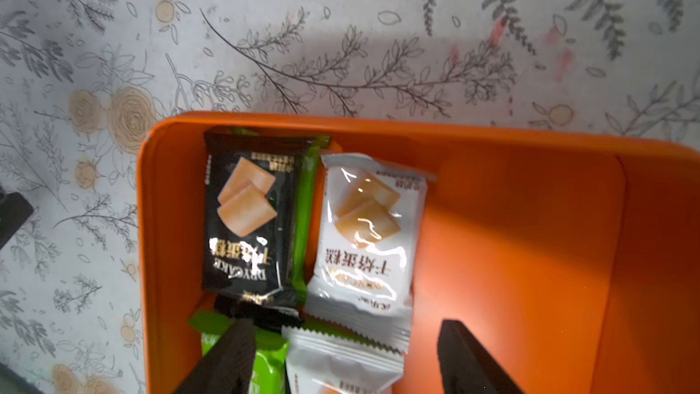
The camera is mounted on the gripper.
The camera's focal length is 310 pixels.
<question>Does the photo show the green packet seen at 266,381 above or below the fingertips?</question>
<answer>Below</answer>
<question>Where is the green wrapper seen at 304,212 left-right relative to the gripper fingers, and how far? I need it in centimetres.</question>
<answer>2.1 left</answer>
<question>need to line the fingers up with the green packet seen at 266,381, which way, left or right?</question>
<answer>left</answer>
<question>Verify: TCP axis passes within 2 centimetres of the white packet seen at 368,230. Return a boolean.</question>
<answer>True</answer>
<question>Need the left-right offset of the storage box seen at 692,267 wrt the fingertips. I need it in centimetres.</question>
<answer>9.6 right</answer>
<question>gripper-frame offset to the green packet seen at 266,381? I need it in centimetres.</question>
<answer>3.7 left, 5.6 down, 1.9 forward</answer>
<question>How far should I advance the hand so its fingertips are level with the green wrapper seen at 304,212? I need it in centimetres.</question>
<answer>5.7</answer>
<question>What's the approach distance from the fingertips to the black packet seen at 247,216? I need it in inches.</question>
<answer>1.9</answer>
